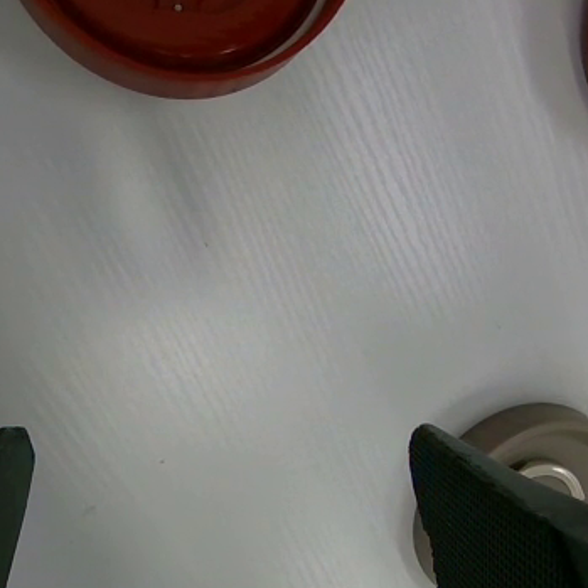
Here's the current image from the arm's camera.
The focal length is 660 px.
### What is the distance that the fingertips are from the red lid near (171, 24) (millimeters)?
About 135mm.

